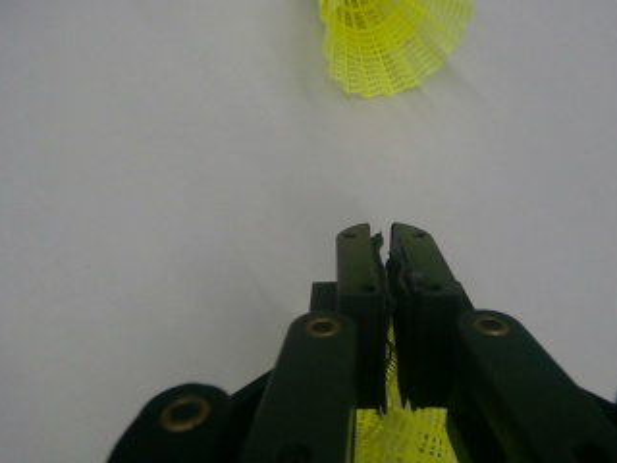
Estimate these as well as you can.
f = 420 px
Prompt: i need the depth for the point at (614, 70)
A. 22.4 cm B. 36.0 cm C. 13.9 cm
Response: A.

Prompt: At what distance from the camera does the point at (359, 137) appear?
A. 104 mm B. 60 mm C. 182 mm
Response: C.

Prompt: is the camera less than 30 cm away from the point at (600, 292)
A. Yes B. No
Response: A.

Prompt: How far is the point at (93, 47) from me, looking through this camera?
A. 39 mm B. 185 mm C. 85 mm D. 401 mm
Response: B.

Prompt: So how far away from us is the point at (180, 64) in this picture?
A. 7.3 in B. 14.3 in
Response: A.

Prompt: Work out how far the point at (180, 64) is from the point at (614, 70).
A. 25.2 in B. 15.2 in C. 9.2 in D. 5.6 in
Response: C.

